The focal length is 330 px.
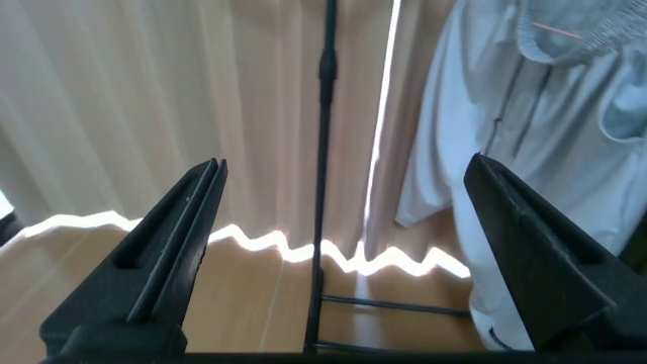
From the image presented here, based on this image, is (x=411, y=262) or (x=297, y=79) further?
(x=411, y=262)

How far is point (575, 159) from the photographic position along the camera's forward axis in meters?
0.408

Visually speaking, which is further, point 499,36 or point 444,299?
point 444,299

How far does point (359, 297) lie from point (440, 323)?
0.700ft

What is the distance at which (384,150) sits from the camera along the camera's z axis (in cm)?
72.3

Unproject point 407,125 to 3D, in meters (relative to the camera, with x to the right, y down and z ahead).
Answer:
(0.181, -0.116, 0.666)

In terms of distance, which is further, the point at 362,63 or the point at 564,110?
the point at 362,63

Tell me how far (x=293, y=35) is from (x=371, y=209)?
1.484ft

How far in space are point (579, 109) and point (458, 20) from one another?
0.198m

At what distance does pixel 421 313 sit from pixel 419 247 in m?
0.173

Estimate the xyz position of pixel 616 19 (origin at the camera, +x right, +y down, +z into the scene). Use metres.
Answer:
(0.316, -0.173, 0.341)

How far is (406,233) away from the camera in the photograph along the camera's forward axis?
86.7 cm

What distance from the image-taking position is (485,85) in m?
0.463

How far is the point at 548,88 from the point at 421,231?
51.1 cm

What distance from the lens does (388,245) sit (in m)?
0.904

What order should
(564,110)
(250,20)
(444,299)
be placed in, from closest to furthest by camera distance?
(564,110) < (250,20) < (444,299)

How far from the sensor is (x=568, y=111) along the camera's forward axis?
15.82 inches

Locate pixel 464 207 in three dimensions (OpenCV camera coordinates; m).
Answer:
(0.245, 0.043, 0.547)

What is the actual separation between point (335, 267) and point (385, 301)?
0.171 metres

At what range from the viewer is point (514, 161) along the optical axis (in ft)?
1.551

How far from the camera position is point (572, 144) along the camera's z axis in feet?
1.361

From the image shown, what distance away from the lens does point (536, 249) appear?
0.110 m

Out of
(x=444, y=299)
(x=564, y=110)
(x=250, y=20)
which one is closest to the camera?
(x=564, y=110)
